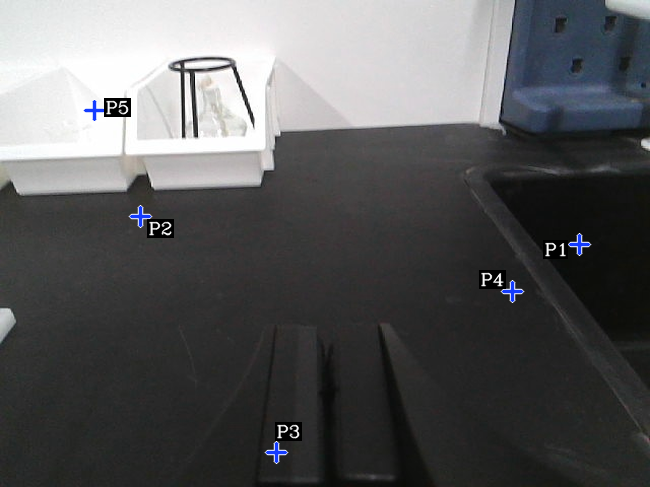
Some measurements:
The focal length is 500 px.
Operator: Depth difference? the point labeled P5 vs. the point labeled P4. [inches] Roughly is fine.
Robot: 14 inches
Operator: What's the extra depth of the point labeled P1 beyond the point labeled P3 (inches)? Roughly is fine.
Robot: 23 inches
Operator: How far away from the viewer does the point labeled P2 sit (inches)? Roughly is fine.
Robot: 22 inches
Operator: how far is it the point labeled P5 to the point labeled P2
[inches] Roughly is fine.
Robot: 12 inches
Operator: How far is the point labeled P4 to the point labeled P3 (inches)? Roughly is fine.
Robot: 15 inches
